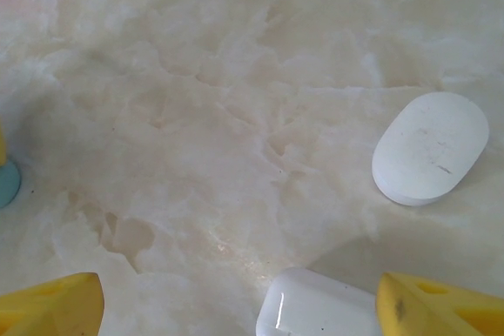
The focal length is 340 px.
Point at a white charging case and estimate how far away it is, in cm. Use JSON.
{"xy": [435, 139], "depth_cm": 16.1}
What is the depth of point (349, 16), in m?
0.227
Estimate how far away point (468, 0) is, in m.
0.209
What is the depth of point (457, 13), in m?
0.208
